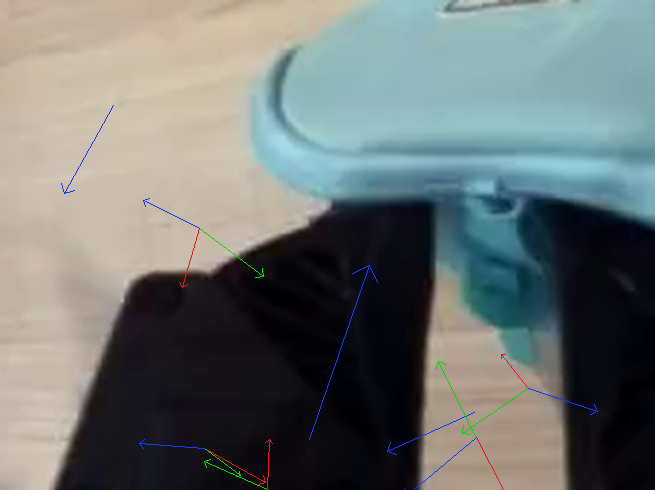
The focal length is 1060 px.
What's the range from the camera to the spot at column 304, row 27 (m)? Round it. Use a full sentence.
Along the camera's viewing axis, the spot at column 304, row 27 is 0.31 meters out.
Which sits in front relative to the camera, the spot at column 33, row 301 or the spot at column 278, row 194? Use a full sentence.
In the comparison between the spot at column 33, row 301 and the spot at column 278, row 194, the closer to the camera is the spot at column 278, row 194.
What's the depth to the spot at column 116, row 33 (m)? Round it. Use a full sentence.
The distance from the camera to the spot at column 116, row 33 is 0.36 meters.
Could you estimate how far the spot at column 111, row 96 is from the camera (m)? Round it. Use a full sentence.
Looking through the camera, the spot at column 111, row 96 is about 0.36 meters away.
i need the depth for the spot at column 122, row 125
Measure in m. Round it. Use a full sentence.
The estimated depth of the spot at column 122, row 125 from the camera is 0.36 meters.
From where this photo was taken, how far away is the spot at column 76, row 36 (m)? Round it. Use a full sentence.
The camera sees the spot at column 76, row 36 at a depth of 0.37 meters.
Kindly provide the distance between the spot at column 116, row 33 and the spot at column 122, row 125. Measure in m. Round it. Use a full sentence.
distance from the spot at column 116, row 33 to the spot at column 122, row 125 is roughly 0.03 meters
